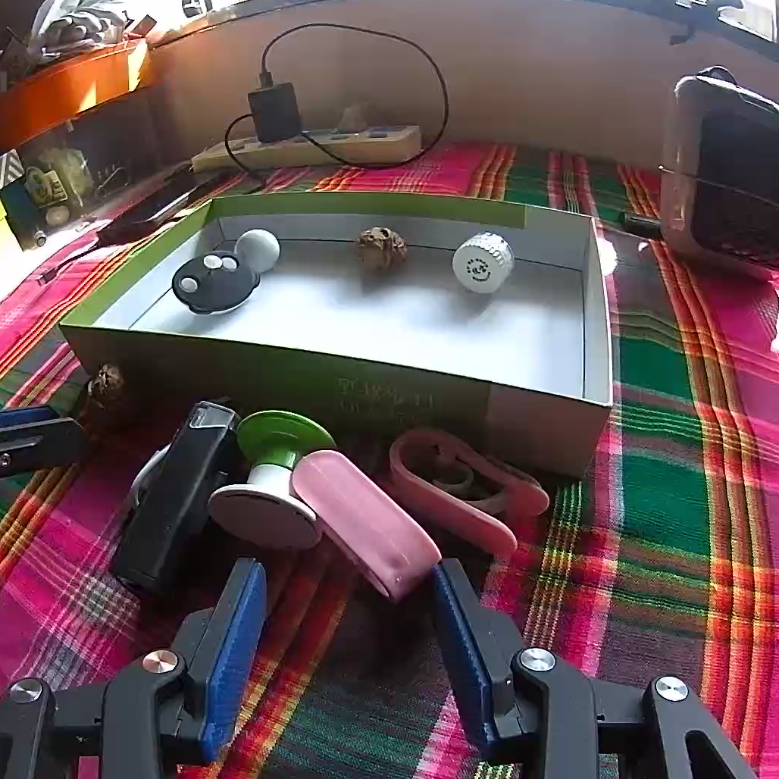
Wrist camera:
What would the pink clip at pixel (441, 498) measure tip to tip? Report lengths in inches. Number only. 1.7
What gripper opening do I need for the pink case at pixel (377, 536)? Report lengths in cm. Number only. 1.8
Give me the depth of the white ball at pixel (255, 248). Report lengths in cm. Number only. 24.3
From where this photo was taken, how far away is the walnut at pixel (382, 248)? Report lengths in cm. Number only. 21.8
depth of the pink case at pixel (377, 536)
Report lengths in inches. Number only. 4.7
